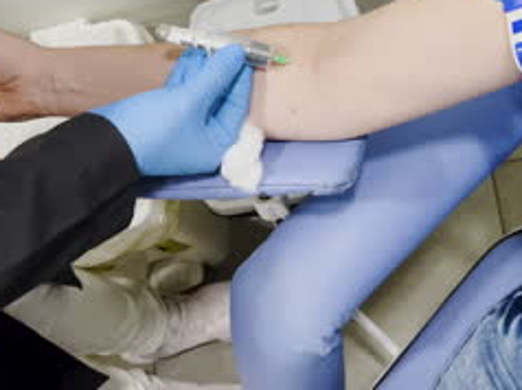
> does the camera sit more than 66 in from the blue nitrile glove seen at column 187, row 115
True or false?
false
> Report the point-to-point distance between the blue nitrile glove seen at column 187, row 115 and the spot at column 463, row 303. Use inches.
13.2 in
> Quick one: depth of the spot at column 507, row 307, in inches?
39.9 in
